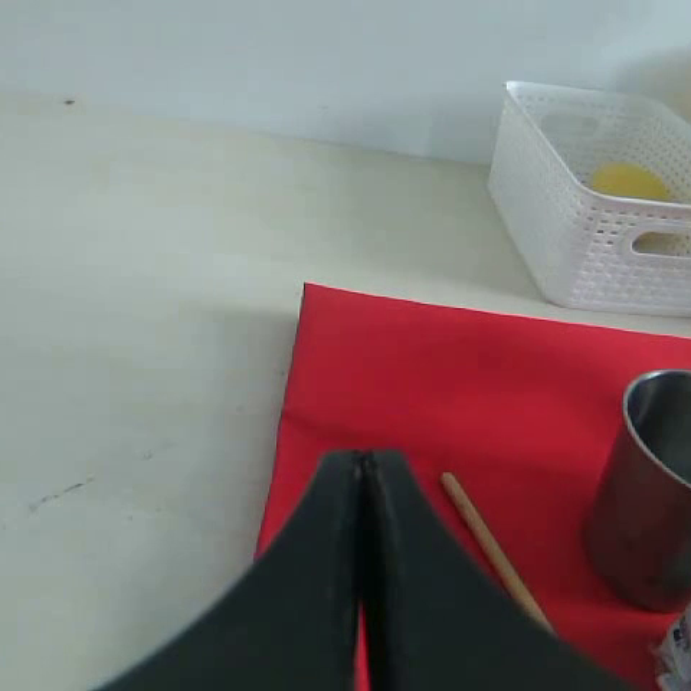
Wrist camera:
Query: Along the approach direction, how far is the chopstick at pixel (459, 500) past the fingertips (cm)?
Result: 17.8 centimetres ahead.
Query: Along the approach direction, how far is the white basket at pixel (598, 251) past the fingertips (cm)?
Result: 34.3 centimetres ahead.
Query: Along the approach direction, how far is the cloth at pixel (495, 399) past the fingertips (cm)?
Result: 24.6 centimetres ahead.
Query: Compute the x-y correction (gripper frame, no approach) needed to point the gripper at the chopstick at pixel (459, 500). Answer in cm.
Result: The in-plane displacement from the gripper axis to the chopstick at pixel (459, 500) amounts to 4.5 centimetres right and 12.5 centimetres down.
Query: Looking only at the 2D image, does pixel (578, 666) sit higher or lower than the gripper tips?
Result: In the 2D image, pixel (578, 666) appears lower than the gripper tips.
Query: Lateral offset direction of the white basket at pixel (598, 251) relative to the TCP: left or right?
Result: It's right for the white basket at pixel (598, 251).
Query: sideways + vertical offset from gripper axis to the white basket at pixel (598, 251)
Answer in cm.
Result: It's 15.2 centimetres right and 5.1 centimetres down in the gripper's frame.
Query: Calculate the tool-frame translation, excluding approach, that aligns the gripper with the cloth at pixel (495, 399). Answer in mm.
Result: The sideways and vertical offset from the gripper's axis to the cloth at pixel (495, 399) is 73 millimetres right and 109 millimetres down.
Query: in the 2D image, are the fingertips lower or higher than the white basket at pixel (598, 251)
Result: In the 2D image, the fingertips appear lower than the white basket at pixel (598, 251).
